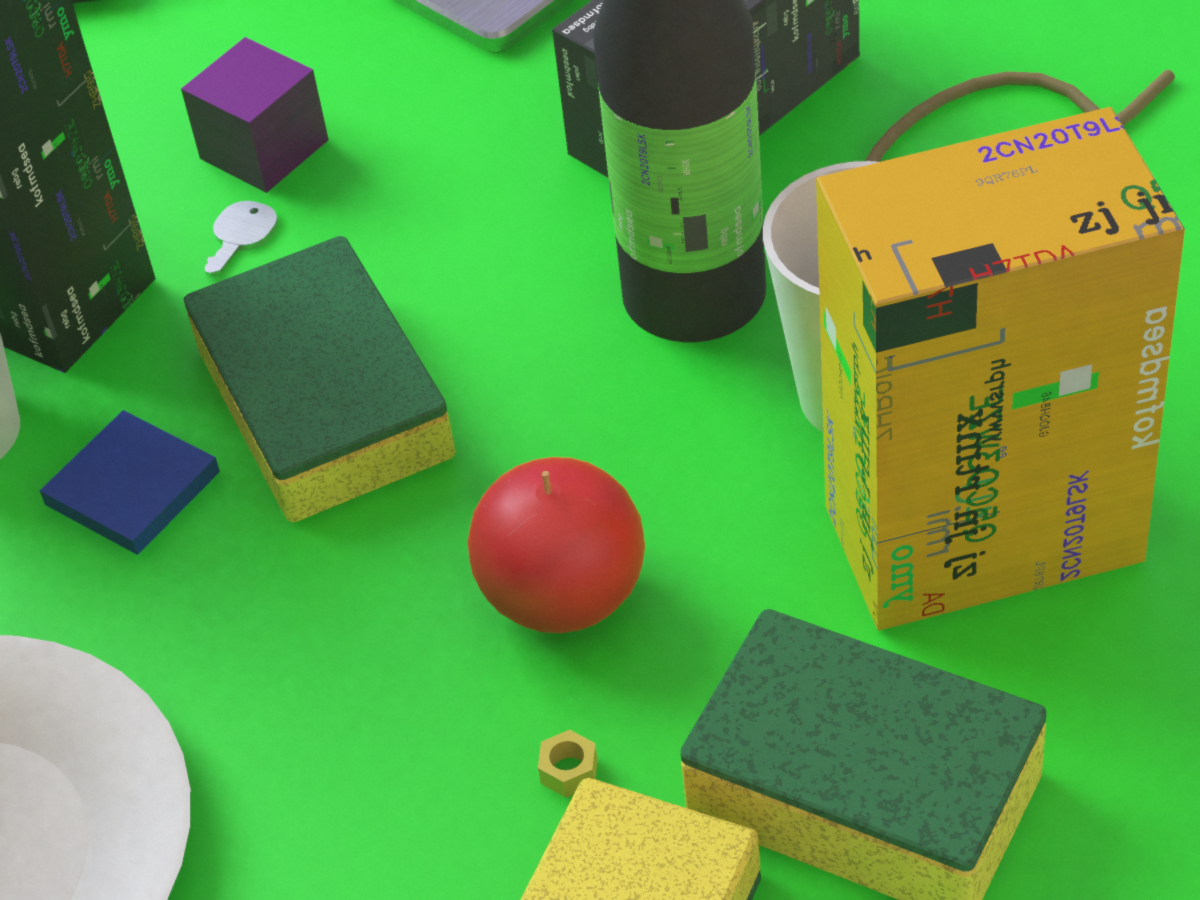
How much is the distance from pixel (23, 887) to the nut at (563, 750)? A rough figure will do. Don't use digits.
nineteen centimetres
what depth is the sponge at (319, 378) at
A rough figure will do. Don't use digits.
one hundred centimetres
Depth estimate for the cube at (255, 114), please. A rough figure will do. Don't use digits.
one hundred nine centimetres
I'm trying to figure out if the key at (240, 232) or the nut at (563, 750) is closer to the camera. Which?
the nut
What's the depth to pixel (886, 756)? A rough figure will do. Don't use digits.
eighty-five centimetres
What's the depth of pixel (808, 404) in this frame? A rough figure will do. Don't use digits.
ninety-nine centimetres
